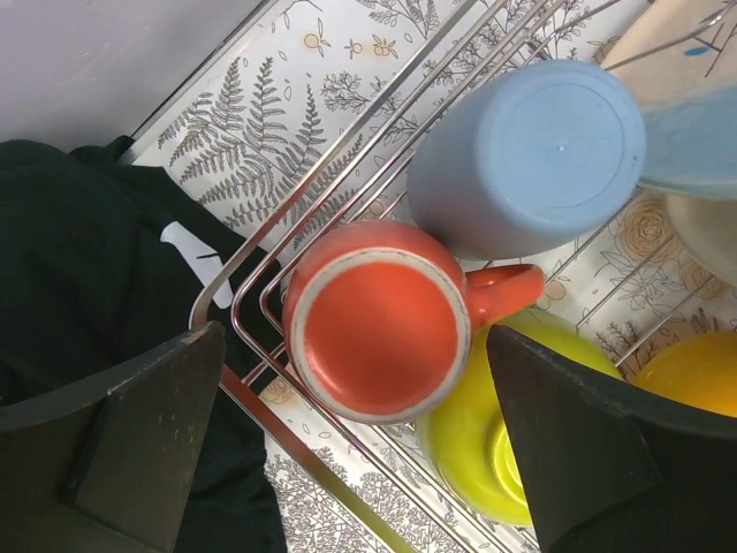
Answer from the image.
Operator: Which way, left or right, would the light-blue cup travel in the picture if someone kicked it straight at the orange mug?
[A] left
[B] right
Robot: [A]
Operator: A point further along the ray from the light-blue cup past the orange mug lies on which side of the orange mug, right or left?
[A] right
[B] left
Robot: [B]
Operator: If someone viewed this photo upside down, would the light-blue cup look lower than the orange mug to them?
[A] no
[B] yes
Robot: [B]
Operator: If the black cloth at (96, 293) were dragged vertically to the bottom of the photo, would the bottom-left quarter contain it?
[A] yes
[B] no
Robot: [A]
